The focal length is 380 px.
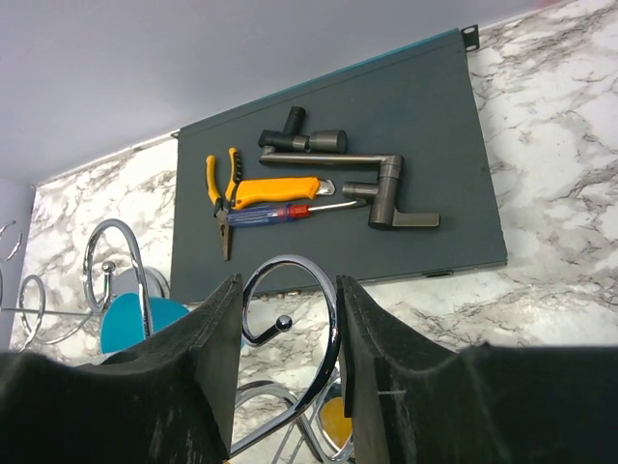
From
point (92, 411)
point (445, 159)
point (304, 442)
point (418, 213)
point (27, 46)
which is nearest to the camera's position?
point (92, 411)

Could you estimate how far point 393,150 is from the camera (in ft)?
1.477

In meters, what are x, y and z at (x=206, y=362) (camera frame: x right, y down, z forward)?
(-0.022, 0.027, 0.079)

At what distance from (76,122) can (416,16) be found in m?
0.584

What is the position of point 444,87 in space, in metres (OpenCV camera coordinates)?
(0.156, -0.173, 0.443)

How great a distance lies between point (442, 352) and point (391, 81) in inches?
18.16

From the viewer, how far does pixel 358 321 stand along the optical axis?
96mm

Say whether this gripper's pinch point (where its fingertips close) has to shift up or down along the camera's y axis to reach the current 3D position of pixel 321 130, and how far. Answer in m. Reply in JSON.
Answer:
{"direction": "up", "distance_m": 0.148}

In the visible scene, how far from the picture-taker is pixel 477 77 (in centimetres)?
47.5

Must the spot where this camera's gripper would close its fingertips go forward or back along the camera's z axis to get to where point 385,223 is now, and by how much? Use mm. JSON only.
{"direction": "forward", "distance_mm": 256}

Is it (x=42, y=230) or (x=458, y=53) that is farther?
(x=42, y=230)

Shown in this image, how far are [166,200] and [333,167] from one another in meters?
0.339

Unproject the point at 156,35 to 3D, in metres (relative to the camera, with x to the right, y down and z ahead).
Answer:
(-0.201, -0.258, 0.485)

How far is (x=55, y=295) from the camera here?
733 mm

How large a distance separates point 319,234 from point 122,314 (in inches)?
9.76

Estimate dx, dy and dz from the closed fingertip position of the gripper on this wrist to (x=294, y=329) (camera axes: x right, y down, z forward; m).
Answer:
(-0.017, 0.105, 0.350)

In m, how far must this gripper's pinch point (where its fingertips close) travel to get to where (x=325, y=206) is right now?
0.316

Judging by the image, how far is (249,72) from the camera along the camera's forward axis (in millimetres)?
552

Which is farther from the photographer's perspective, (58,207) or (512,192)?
(58,207)

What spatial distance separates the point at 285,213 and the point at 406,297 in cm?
17.8

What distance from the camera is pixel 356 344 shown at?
3.42 inches

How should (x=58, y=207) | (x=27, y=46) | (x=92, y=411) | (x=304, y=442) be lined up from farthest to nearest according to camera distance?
(x=58, y=207), (x=27, y=46), (x=304, y=442), (x=92, y=411)

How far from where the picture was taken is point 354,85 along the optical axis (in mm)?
497

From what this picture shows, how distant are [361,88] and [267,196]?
186 millimetres

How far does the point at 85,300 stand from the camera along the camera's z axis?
0.691 meters

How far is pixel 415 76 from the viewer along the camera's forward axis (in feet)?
1.517
